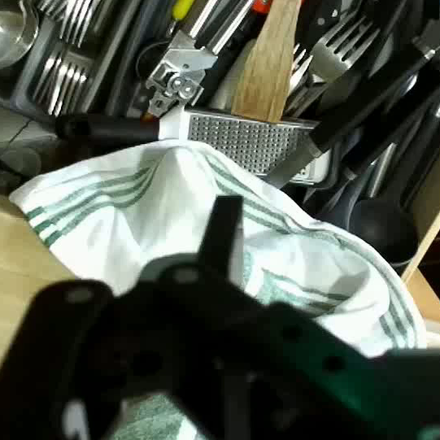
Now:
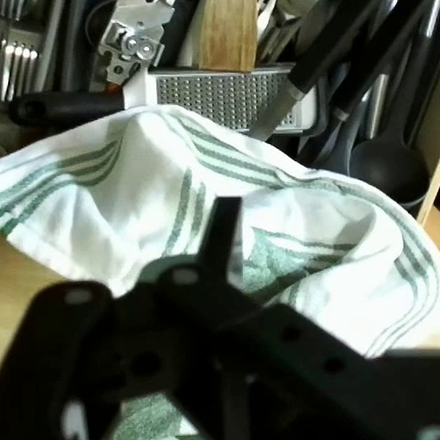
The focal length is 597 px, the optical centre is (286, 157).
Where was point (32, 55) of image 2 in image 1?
[82, 78]
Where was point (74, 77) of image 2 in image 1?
[117, 103]
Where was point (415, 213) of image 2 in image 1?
[400, 272]
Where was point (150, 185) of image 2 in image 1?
[177, 215]
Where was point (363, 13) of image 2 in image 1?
[385, 91]
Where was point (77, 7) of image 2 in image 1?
[133, 43]
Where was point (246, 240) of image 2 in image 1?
[256, 279]
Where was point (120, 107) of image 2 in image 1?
[155, 137]
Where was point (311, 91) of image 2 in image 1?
[328, 151]
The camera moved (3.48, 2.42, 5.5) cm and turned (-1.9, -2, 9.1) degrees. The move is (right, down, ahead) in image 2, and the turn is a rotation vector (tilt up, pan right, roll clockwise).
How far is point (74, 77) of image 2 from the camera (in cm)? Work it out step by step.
Match in image 1: (117, 103)
Lens distortion: small
With the camera's turn undone = (117, 103) rotated by (1.9, 2, -9.1) degrees = (131, 109)
Parallax in x = 131 - 74 = 57 px
Pixels from centre = 131 - 286 = -155 px
Depth = (focal length * move right - pixels from centre * move ahead) / parallax = (597 * 3.48 - (-155) * 5.5) / 57 = (2077.56 - (-852.5)) / 57 = 2930.06 / 57 = 51.4 cm
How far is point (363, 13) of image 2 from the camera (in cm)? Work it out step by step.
Match in image 1: (385, 91)
Lens distortion: small
With the camera's turn undone = (385, 91) rotated by (1.9, 2, -9.1) degrees = (394, 54)
Parallax in y = 54 - 13 = 41 px
Pixels from centre = 54 - 157 = -103 px
Depth = (focal length * move down - pixels from centre * move ahead) / parallax = (597 * 2.42 - (-103) * 5.5) / 41 = (1444.74 - (-566.5)) / 41 = 2011.24 / 41 = 49.1 cm
